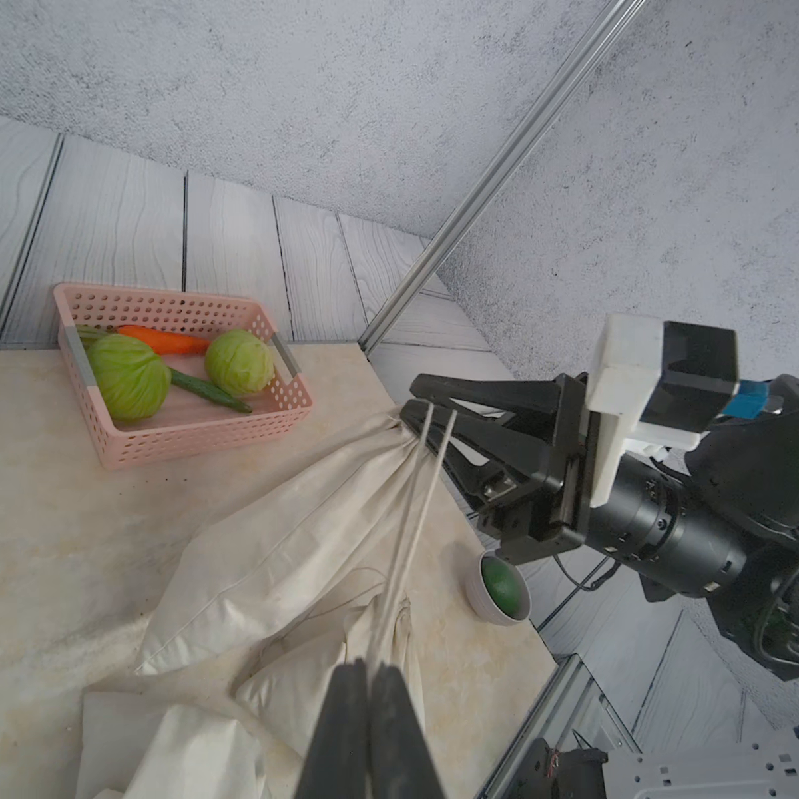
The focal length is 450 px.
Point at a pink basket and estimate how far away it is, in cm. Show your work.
Position in the image: (192, 425)
Edges: (170, 291), (200, 452)
Size in pixels = sqrt((200 - 170)^2 + (452 - 291)^2) = 164 px
Actual size: about 20.2 cm
Depth = focal length * actual size / size in pixels = 450 * 20.2 / 164 = 55.4 cm
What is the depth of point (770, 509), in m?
0.209
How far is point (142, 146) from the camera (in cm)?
60.4
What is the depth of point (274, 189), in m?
0.726
